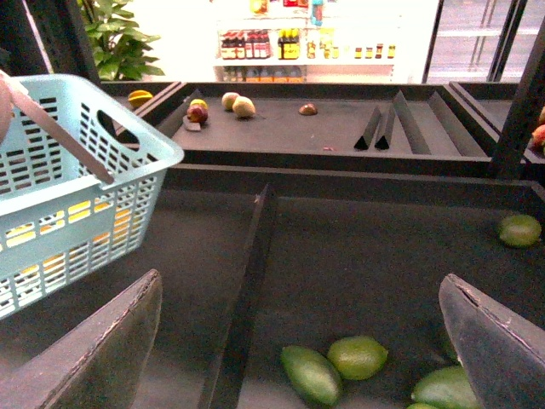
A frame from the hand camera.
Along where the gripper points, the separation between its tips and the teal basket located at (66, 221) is 226 mm.
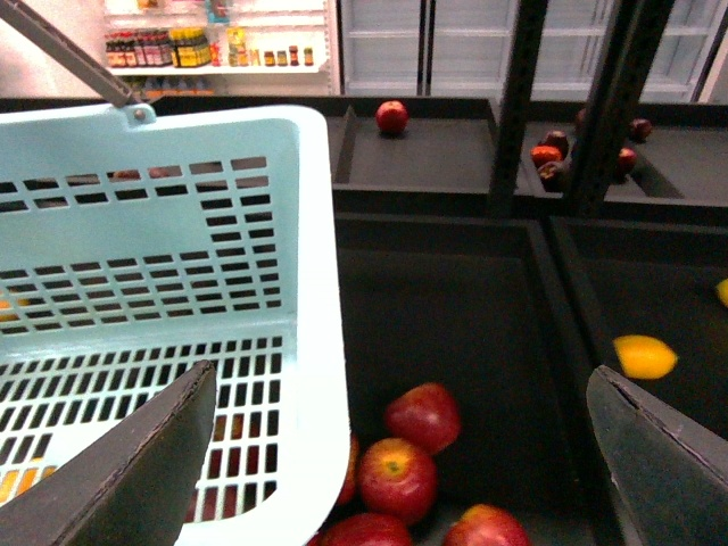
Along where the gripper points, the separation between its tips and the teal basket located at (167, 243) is 243 mm.
